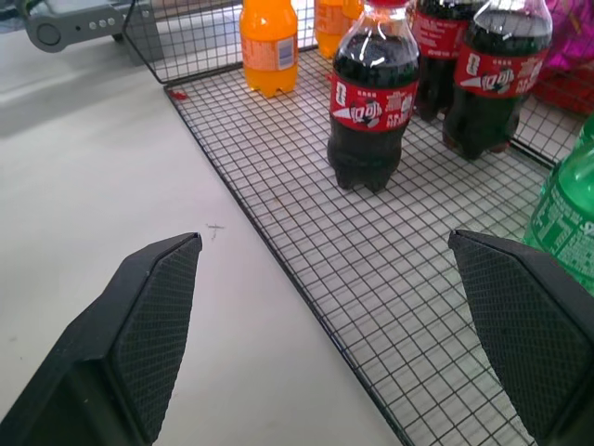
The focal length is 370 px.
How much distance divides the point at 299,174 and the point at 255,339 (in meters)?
0.160

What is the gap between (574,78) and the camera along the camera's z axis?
0.372 m

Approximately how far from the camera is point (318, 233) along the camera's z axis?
28.5cm

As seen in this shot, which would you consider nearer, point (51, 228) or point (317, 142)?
point (51, 228)

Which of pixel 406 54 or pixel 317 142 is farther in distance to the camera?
pixel 317 142

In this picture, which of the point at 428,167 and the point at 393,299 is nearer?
the point at 393,299

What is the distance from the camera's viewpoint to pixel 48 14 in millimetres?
403

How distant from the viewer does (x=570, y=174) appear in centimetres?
16.3

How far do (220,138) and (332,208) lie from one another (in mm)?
146

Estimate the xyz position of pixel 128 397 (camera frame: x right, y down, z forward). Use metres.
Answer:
(-0.028, 0.029, 0.061)

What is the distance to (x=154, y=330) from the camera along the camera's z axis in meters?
0.070

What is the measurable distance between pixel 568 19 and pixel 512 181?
0.189 meters

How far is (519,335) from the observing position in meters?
0.072

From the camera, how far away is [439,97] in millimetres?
354

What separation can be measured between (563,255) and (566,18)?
323 millimetres

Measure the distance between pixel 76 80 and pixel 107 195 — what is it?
0.242 meters

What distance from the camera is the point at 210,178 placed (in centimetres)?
33.0

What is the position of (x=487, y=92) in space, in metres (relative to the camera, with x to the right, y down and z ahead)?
(0.151, -0.102, 0.286)

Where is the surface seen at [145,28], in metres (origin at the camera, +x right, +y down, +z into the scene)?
(-0.188, -0.246, 0.461)

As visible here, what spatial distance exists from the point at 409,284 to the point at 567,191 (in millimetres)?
113

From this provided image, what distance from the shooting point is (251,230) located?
0.945 feet

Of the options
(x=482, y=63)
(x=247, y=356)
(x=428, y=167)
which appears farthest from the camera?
(x=428, y=167)

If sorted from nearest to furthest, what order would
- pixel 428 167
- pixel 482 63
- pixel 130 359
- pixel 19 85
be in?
pixel 130 359
pixel 482 63
pixel 428 167
pixel 19 85
